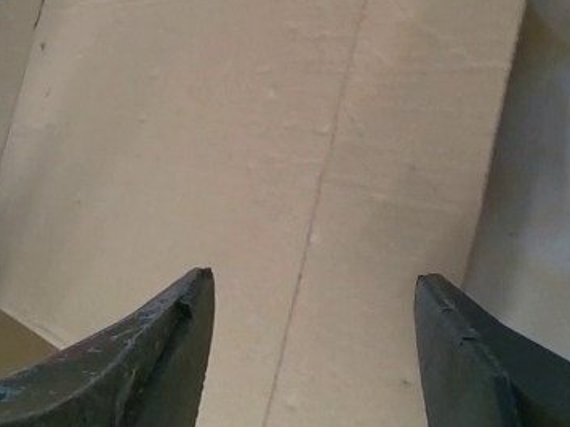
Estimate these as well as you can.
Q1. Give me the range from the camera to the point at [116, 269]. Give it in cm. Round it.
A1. 27 centimeters.

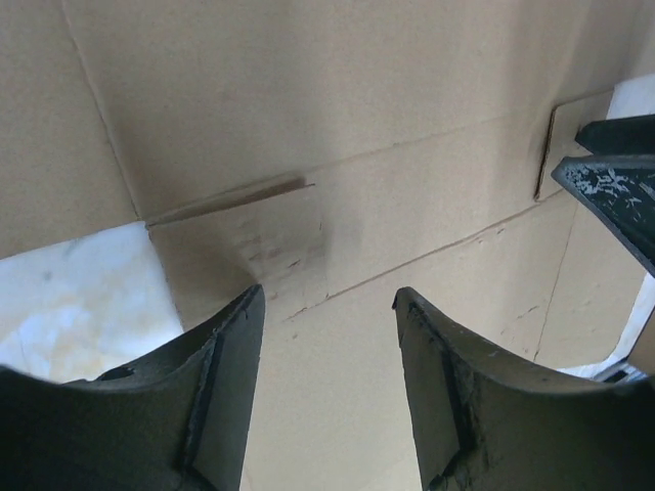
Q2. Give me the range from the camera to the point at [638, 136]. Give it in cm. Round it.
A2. 21 centimeters.

